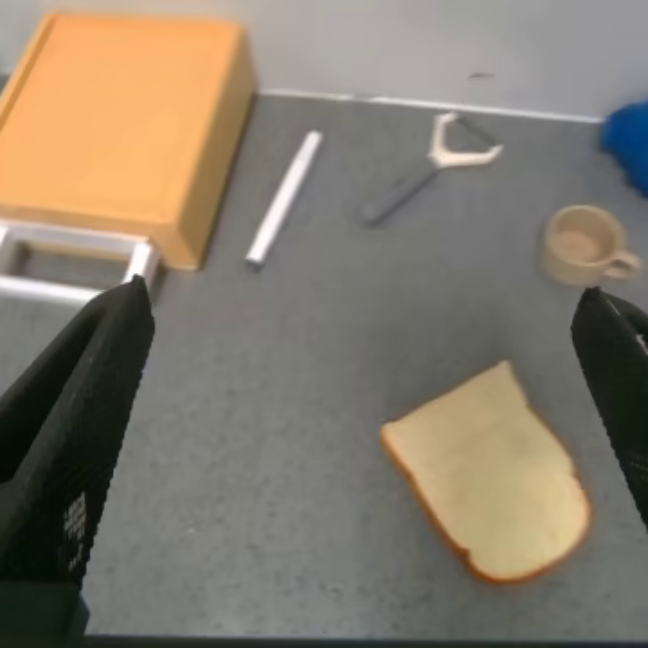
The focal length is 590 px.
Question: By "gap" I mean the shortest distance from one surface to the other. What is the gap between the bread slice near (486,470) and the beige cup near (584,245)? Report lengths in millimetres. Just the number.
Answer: 84

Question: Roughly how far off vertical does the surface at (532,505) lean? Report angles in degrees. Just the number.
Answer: 89

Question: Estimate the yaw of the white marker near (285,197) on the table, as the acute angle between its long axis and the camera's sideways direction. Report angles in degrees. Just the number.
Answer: 69

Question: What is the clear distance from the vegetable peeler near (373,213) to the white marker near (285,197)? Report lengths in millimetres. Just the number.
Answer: 59

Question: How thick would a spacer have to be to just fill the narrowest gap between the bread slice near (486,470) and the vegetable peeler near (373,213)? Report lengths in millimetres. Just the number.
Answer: 157

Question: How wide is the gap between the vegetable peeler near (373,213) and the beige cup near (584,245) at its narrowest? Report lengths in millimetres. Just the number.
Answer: 87

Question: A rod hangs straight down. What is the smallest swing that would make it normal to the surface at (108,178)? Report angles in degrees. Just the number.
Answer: 1

